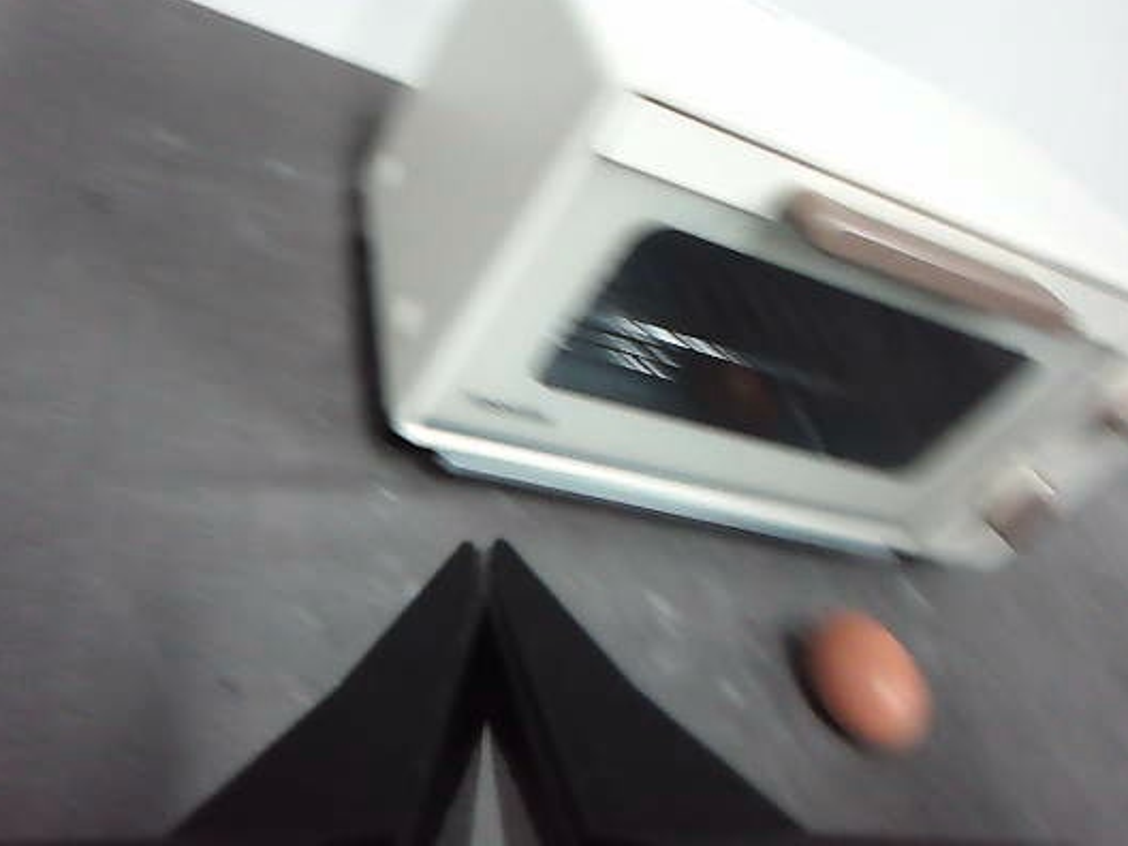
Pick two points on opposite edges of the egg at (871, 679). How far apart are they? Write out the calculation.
True size ≈ 5.0 cm
Edges: (816, 711), (912, 656)
Apparent size = √((912 - 816)² + (711 - 656)²) = 111 px
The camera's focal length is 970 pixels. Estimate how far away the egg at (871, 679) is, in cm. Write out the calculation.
Distance from the camera = focal length × true size / apparent size = 970 × 5.0 / 111 = 43.7 cm
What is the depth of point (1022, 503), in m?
0.50
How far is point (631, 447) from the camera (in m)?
0.44
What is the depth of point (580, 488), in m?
0.45
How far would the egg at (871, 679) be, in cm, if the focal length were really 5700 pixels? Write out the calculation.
Distance from the camera = focal length × true size / apparent size = 5700 × 5.0 / 111 = 256.8 cm
